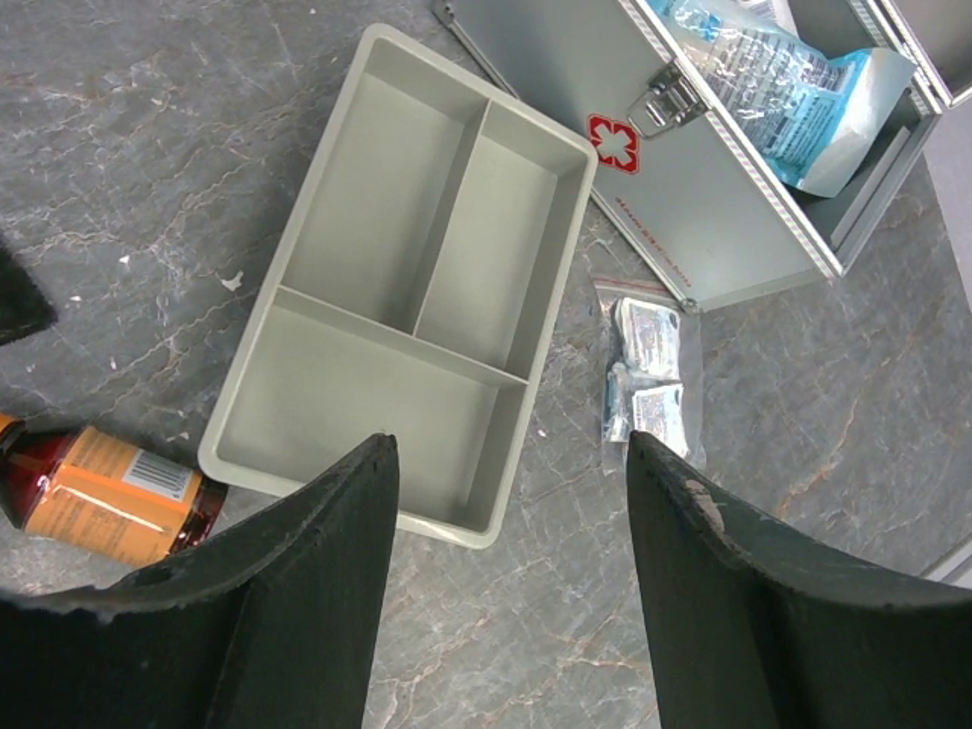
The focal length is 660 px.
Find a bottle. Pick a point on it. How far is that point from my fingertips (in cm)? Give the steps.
Where the fingertips would meet: at (510, 448), depth ~ 14.9 cm
Bottle: at (90, 492), depth ~ 24.4 cm
Forward = object depth - fingertip depth = 24.4 - 14.9 = 9.5 cm
Right of the fingertips ~ -15.9 cm
Down from the fingertips ~ 2.9 cm
Straight-line distance = sqrt(forward**2 + right**2 + down**2) = sqrt(9.5**2 + (-15.9)**2 + 2.9**2) = 18.7 cm
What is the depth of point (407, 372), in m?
0.349
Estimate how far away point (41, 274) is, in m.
0.280
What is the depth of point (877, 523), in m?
0.507
